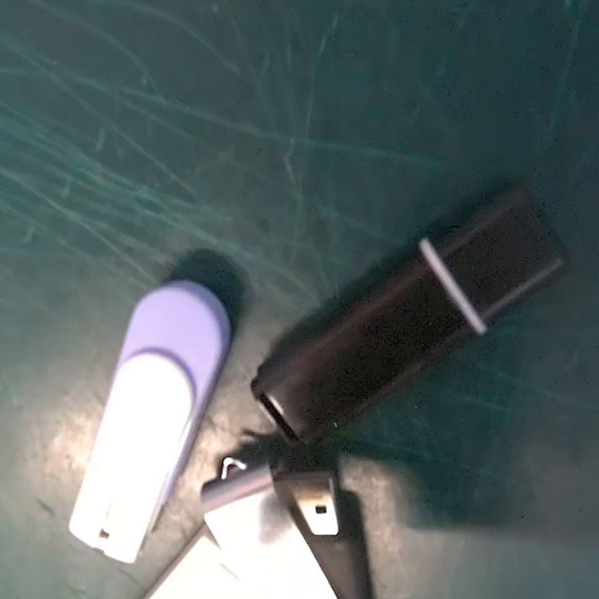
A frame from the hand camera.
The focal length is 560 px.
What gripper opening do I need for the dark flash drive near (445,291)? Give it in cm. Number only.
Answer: 1.7
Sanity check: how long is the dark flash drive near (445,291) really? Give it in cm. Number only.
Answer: 5.7
